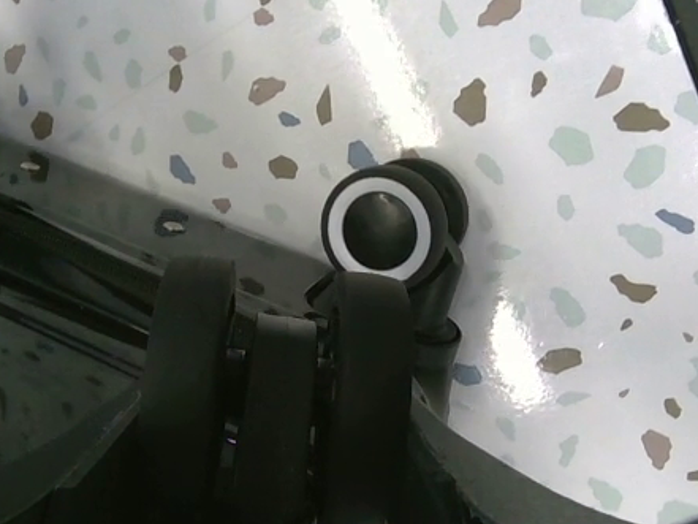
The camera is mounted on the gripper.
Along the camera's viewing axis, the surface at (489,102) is 28.1 centimetres out.
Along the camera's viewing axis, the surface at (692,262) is 27.4 centimetres out.
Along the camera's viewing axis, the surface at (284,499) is 11.0 centimetres out.
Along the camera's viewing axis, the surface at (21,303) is 22.6 centimetres out.
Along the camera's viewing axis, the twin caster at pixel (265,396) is 11.3 centimetres out.
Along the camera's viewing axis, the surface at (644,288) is 28.2 centimetres out.
